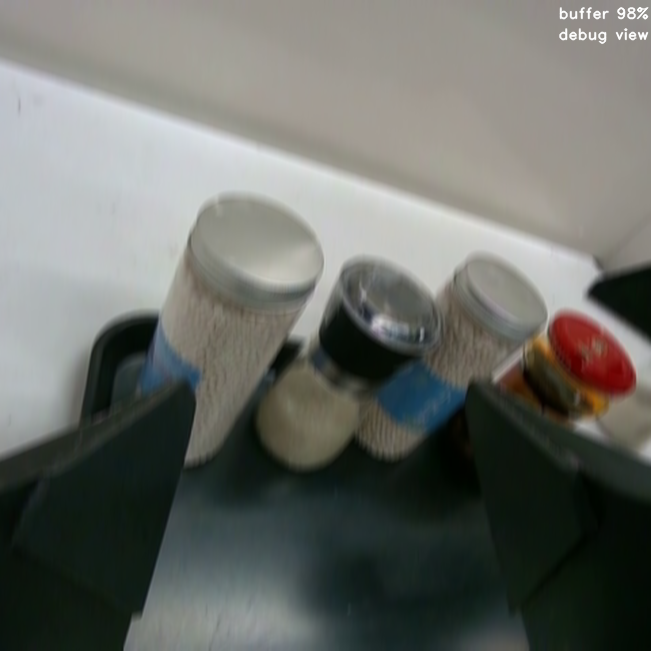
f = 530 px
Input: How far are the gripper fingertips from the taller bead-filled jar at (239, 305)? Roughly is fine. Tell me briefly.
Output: That's about 8cm.
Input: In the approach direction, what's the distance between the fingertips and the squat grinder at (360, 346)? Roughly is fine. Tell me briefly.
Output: 8cm or so.
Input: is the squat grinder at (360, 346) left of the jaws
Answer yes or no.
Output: no
